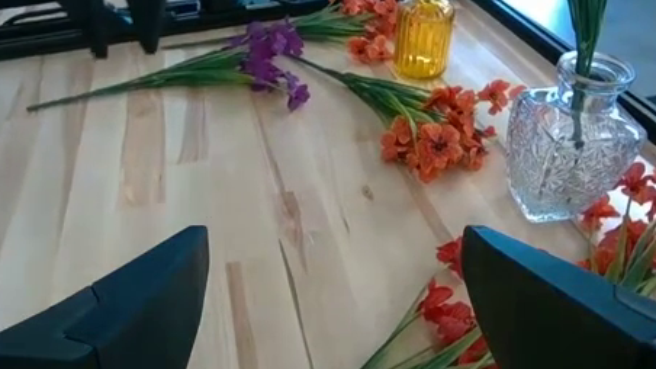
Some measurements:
Q: What's the approach distance from the fingertips to the yellow vase? In centimetres, please.
A: 42.9 cm.
Q: Side offset from my fingertips to the yellow vase? In centimetres, please.
A: Right: 11.9 cm.
